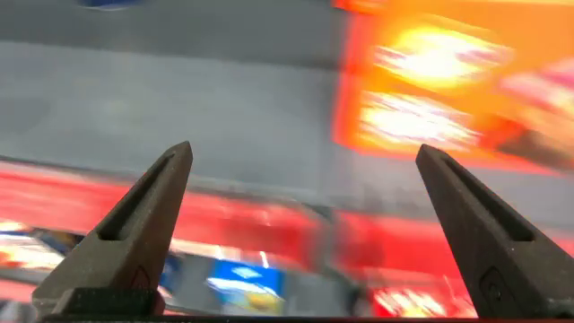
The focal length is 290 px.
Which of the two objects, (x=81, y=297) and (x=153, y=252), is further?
(x=153, y=252)

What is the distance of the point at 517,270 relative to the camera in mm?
69

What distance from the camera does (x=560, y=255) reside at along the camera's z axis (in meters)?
0.07

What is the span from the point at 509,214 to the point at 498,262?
15 mm

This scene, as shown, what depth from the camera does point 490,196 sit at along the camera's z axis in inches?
3.43

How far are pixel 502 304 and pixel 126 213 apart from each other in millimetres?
103

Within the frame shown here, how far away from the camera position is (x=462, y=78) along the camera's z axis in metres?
0.15

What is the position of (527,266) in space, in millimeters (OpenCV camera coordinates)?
(57, 25, 68)

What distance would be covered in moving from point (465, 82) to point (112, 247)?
0.563 ft

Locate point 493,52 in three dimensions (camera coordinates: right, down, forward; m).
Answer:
(0.101, -0.052, 0.140)

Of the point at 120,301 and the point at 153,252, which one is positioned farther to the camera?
the point at 153,252

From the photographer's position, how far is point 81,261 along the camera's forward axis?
6.8 centimetres

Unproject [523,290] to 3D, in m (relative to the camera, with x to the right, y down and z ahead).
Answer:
(0.055, 0.030, 0.067)

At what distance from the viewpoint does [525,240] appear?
78 millimetres

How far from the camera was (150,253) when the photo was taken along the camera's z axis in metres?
0.08

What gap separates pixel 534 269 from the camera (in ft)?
0.22

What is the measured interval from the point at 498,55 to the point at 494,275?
0.11m

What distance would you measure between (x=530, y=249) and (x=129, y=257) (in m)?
0.10

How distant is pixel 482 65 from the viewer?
0.478ft
